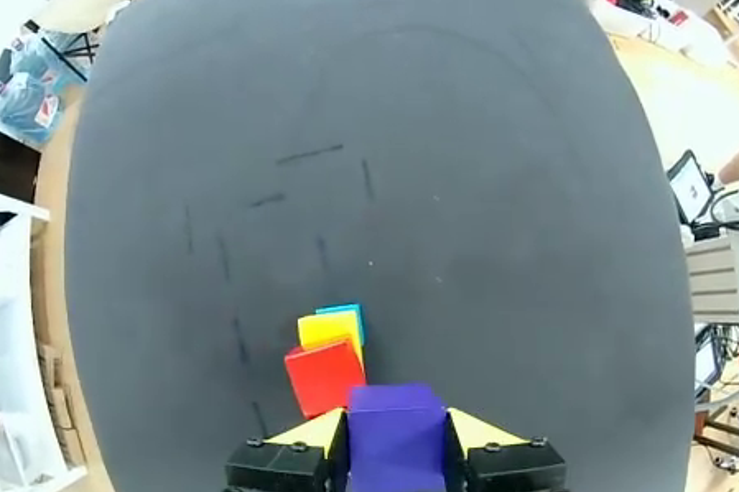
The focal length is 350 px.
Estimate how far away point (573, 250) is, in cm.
28.1
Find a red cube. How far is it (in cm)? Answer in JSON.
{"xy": [325, 374], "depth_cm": 14.7}
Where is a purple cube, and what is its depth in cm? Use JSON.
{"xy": [395, 418], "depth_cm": 9.5}
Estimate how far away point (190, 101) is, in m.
0.269
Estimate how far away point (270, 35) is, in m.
0.278
